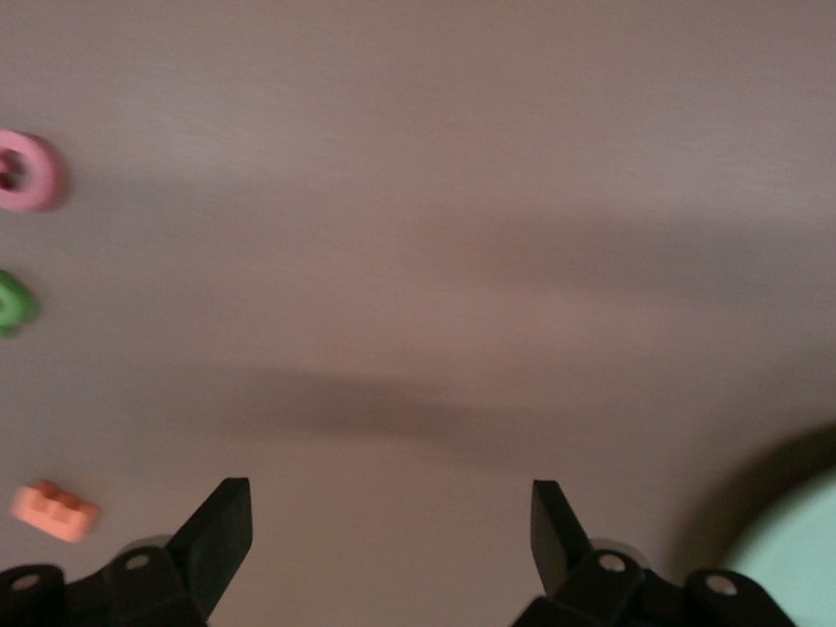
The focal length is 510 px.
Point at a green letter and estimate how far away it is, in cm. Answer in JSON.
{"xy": [11, 302], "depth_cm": 22.6}
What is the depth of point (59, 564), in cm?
26.9
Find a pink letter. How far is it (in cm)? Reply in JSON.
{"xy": [26, 173], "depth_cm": 21.8}
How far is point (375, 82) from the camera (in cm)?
20.2
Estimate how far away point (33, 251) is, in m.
0.227
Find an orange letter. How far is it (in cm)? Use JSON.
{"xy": [55, 511], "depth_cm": 25.2}
